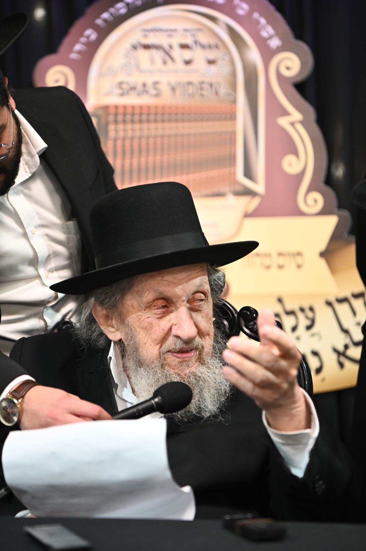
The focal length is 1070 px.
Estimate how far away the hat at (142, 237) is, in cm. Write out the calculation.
Opposite edges: (50, 286), (258, 243)
True size ~ 33.7 cm
Size in the image = sqrt((258 - 50)**2 + (286 - 243)**2) = 212 px
Depth = focal length * true size / size in the image = 1070 * 33.7 / 212 = 170.1 cm
